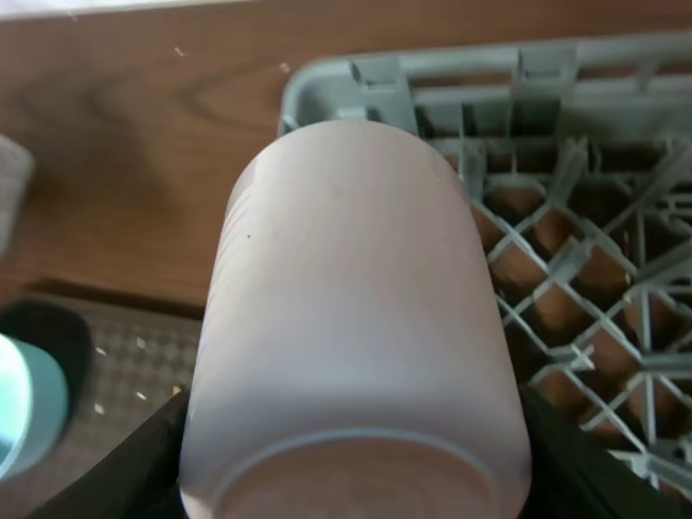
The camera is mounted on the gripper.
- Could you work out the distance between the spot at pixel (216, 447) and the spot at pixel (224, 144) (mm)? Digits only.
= 366
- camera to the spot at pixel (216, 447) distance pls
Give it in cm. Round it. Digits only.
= 7
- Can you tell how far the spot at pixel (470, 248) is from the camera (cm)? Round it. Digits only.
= 10
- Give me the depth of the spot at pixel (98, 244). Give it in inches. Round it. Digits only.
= 16
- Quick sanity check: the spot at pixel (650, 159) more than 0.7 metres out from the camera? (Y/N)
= N.
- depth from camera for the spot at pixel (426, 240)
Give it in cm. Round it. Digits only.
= 9
